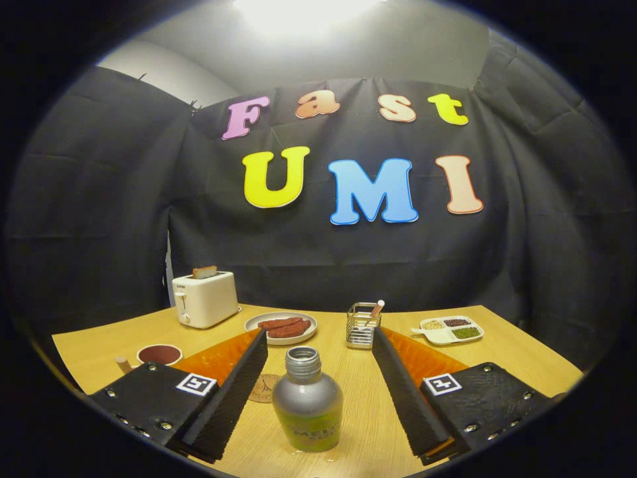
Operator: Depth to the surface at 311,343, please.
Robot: ~42.8 centimetres
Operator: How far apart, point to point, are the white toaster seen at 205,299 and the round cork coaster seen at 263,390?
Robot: ~35.6 centimetres
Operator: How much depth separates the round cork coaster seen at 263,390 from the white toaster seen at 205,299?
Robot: ~26.5 centimetres
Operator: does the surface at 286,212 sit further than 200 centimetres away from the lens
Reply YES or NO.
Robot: NO
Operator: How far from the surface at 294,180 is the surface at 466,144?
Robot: ~78.0 centimetres
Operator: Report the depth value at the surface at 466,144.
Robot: ~69.5 centimetres
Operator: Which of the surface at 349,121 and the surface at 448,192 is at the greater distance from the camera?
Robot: the surface at 349,121
